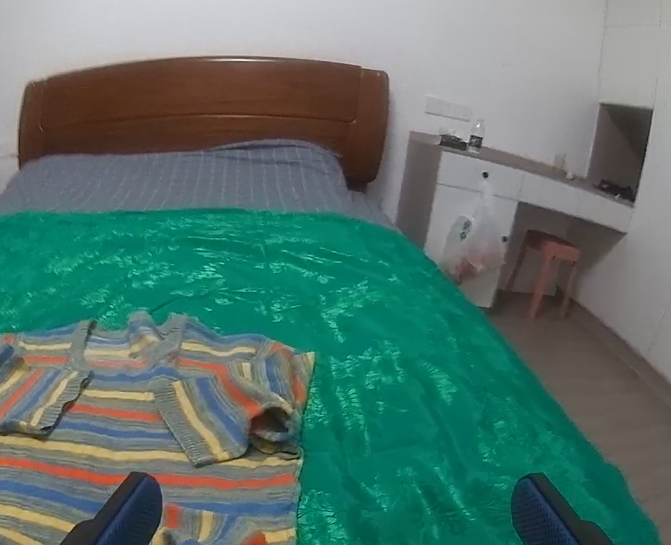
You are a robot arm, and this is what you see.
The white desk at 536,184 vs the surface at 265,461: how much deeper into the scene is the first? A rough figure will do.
1384mm
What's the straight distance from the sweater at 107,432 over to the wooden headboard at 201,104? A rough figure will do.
1737mm
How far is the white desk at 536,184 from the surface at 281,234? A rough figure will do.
1323mm
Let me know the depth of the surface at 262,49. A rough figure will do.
1771mm
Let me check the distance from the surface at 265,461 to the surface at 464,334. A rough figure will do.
357mm
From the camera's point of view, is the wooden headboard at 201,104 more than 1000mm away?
yes
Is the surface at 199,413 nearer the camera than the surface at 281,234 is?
yes
